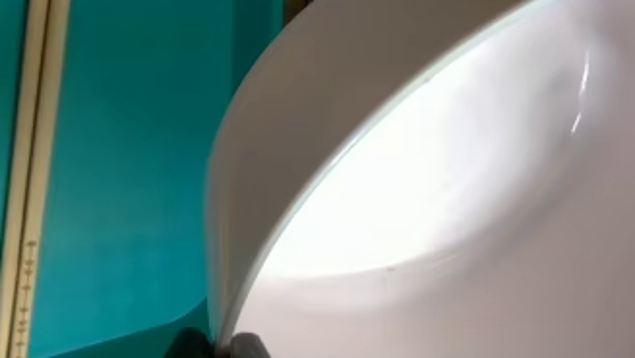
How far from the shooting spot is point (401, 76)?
0.237ft

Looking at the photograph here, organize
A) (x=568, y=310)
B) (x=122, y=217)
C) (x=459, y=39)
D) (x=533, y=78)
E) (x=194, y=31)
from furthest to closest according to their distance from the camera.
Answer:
(x=122, y=217)
(x=194, y=31)
(x=568, y=310)
(x=533, y=78)
(x=459, y=39)

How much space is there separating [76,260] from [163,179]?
53 mm

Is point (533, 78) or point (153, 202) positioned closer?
point (533, 78)

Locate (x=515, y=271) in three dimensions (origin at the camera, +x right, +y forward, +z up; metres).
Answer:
(0.047, 0.162, -0.022)

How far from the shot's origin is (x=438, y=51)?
71mm

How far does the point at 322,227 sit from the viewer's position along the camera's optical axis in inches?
5.51

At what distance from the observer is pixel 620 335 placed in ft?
0.504

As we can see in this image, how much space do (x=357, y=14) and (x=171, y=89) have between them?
18.0 cm

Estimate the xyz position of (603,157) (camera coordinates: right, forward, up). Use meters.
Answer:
(0.063, 0.151, 0.005)

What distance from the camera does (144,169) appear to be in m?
0.269

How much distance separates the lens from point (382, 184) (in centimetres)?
14.1

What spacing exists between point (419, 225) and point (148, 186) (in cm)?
15.5

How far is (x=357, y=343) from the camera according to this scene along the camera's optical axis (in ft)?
0.501

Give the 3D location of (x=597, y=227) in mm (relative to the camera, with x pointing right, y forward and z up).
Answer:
(63, 156, -11)

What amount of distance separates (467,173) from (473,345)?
42 millimetres

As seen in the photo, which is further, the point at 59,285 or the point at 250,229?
the point at 59,285

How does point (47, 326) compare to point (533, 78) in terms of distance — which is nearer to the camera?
point (533, 78)

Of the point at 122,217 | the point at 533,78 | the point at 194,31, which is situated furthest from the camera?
the point at 122,217

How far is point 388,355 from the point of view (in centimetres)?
15.5

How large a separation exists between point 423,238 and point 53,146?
0.157 meters

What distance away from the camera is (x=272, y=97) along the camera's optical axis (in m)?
0.096

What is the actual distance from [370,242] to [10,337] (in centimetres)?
19.6
